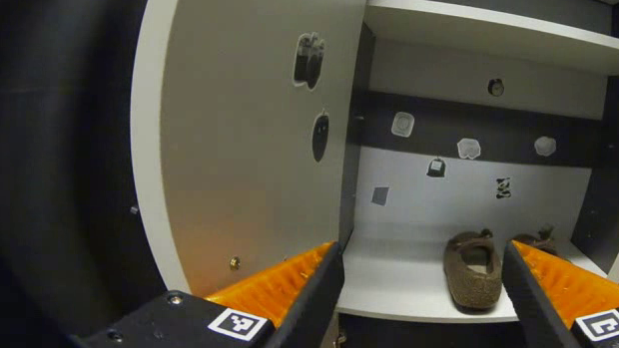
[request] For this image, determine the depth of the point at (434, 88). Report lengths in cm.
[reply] 51.4 cm
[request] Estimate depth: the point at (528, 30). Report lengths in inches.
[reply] 9.6 in
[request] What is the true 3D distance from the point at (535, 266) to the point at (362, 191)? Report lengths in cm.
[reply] 52.6 cm
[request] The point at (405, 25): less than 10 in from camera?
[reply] No
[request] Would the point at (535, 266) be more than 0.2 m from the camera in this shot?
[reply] No
